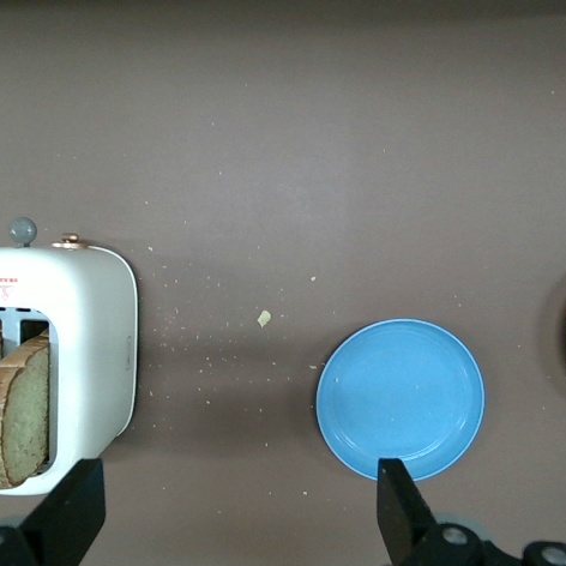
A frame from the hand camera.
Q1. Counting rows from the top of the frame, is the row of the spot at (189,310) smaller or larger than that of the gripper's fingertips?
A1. Smaller

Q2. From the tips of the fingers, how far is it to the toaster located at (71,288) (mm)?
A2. Approx. 291 mm

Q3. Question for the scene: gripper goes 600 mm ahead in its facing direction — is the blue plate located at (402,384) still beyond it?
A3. Nope

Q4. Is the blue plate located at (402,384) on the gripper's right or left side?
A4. Right

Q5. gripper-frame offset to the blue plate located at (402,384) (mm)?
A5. Right: 167 mm; down: 81 mm; forward: 387 mm

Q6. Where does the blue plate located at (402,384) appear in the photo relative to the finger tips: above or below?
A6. Above

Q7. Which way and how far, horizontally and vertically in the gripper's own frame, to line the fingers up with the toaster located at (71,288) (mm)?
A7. Left: 161 mm; up: 46 mm

